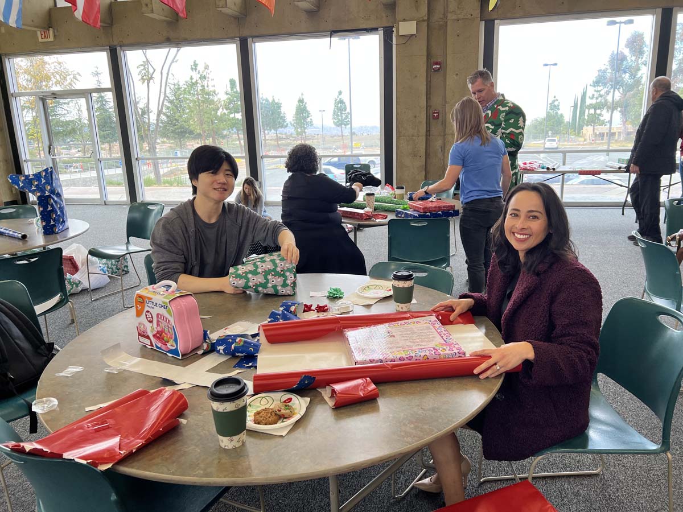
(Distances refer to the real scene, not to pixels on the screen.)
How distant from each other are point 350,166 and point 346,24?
2901 millimetres

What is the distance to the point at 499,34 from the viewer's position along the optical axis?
761cm

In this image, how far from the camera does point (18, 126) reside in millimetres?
9930

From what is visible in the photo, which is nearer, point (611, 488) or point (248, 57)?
point (611, 488)

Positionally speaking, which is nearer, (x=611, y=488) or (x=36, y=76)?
(x=611, y=488)

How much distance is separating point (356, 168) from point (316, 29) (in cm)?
307

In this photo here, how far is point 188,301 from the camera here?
156cm

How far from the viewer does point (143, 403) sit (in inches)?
48.7

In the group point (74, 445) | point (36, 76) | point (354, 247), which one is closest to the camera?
point (74, 445)

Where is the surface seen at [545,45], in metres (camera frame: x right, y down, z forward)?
(3.19, -3.29, 7.69)

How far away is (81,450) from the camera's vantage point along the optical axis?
1.07 metres

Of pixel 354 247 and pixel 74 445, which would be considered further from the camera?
pixel 354 247

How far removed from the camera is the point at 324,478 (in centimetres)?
223

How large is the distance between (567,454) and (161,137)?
8971mm

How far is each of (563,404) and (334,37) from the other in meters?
7.81

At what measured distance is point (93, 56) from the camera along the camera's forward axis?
915 centimetres

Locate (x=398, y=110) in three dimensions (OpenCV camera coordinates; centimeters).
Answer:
(91, -234, 787)

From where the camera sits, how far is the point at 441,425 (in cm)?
118

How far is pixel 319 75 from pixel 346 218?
5587mm

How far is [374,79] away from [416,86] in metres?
0.91

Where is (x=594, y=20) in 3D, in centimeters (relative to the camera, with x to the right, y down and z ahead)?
(381, -354, 740)

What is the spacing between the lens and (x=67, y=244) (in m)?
6.77

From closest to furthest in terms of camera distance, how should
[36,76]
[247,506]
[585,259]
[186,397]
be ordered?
[186,397], [247,506], [585,259], [36,76]
